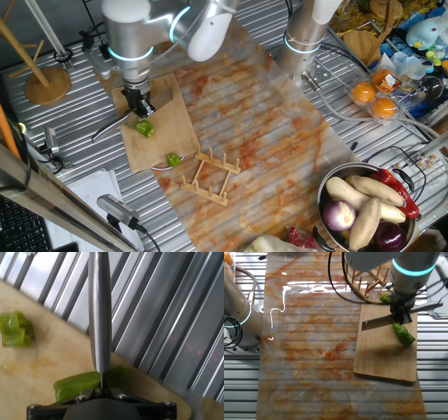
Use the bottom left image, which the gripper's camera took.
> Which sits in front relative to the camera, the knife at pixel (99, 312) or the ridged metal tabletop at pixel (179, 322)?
the knife
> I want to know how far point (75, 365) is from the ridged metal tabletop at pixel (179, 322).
roughly 15.2cm
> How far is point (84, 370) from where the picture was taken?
roughly 27.7cm
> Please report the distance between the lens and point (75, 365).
roughly 27.7cm
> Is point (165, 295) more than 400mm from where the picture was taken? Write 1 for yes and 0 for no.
0
